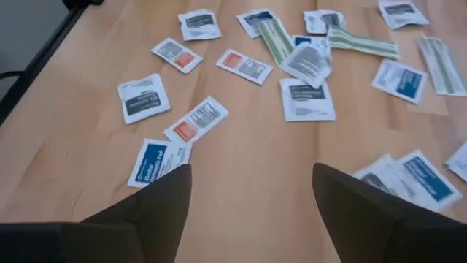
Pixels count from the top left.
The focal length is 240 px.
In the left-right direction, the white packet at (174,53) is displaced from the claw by 8 centimetres left.
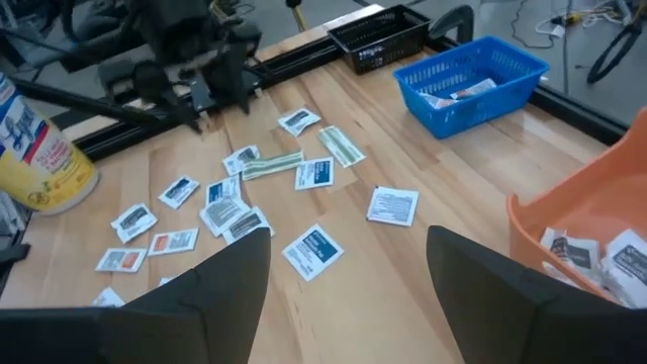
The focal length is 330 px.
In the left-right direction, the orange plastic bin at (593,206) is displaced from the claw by 25 centimetres right.
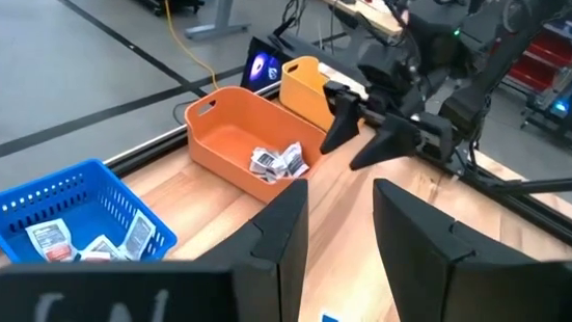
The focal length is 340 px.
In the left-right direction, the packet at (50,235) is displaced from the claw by 29 centimetres left.
